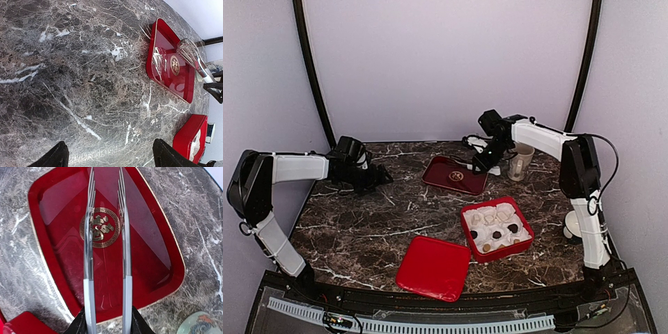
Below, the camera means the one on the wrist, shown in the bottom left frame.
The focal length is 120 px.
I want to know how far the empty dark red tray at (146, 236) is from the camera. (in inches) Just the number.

6.0

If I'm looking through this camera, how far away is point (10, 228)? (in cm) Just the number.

17.1

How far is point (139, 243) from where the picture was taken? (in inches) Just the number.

6.1

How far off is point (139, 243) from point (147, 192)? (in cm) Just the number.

7.0

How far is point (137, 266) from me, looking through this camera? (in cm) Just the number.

15.4

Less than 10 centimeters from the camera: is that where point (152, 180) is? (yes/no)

no

